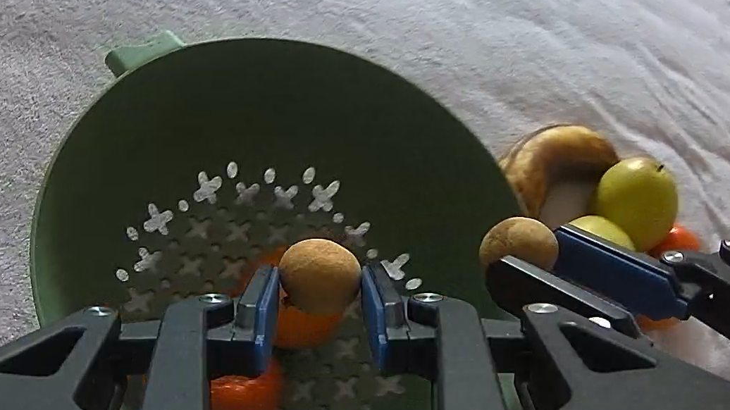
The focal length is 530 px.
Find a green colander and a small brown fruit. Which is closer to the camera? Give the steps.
Green colander: pixel (218, 153), depth ≈ 25.8 cm
Small brown fruit: pixel (320, 274), depth ≈ 14.3 cm
Comparison: 14.3 < 25.8
Closer: small brown fruit
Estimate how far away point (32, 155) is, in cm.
24.0
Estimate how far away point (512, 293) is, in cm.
15.3
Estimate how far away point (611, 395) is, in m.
0.062
